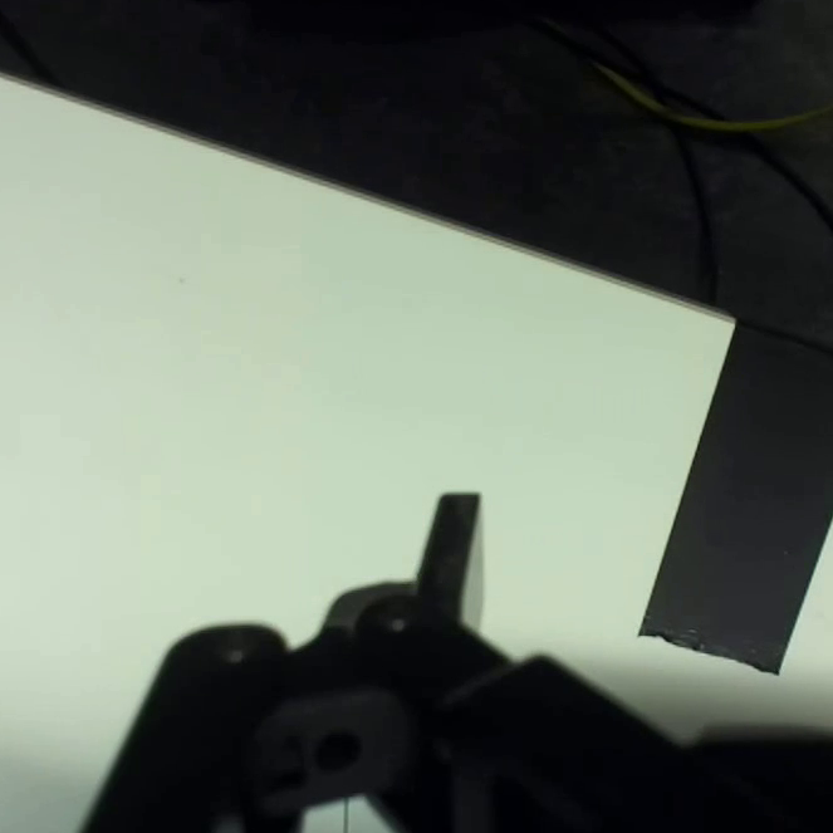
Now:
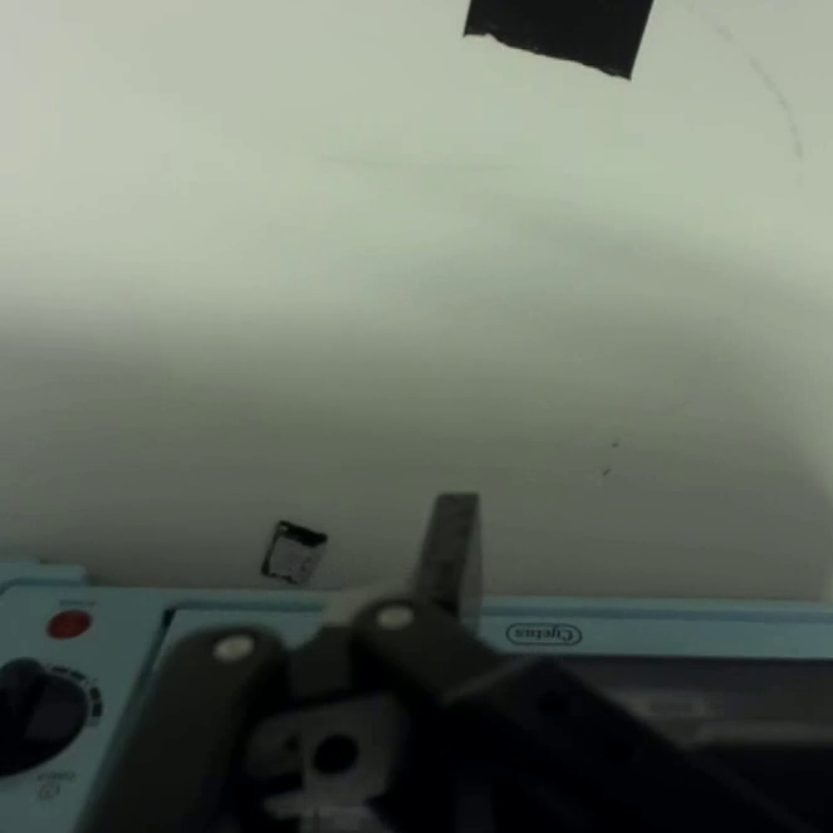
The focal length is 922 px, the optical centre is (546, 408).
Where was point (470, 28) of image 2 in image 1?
[644, 628]
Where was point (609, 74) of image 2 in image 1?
[760, 670]
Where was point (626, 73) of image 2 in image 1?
[775, 668]
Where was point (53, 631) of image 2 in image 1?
out of view
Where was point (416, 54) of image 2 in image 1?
[599, 648]
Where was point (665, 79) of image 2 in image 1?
[810, 677]
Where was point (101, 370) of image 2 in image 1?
out of view
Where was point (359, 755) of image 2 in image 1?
on the gripper
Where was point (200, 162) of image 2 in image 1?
hidden
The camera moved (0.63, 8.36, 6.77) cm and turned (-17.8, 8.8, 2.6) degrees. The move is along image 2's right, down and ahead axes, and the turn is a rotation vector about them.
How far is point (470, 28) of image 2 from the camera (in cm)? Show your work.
Same point in image 1: (644, 628)
Lens distortion: small
With the camera's turn undone = (644, 628) rotated by (17.8, -8.8, -2.6) degrees = (503, 335)
Parallax in y = 335 − 28 = 307 px
Pixels from centre = 335 − 408 = -73 px
Depth = (focal length × move down − pixels from centre × move ahead) ÷ parallax = (922 × 8.36 − (-73) × 6.77) ÷ 307 = (7707.92 − (-494.21)) ÷ 307 = 8202.13 ÷ 307 = 26.7 cm
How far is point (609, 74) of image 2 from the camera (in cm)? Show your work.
Same point in image 1: (760, 670)
Lens distortion: small
With the camera's turn undone = (760, 670) rotated by (17.8, -8.8, -2.6) degrees = (613, 368)
Parallax in y = 368 − 74 = 294 px
Pixels from centre = 368 − 408 = -40 px
Depth = (focal length × move down − pixels from centre × move ahead) ÷ parallax = (922 × 8.36 − (-40) × 6.77) ÷ 294 = (7707.92 − (-270.8)) ÷ 294 = 7978.72 ÷ 294 = 27.1 cm
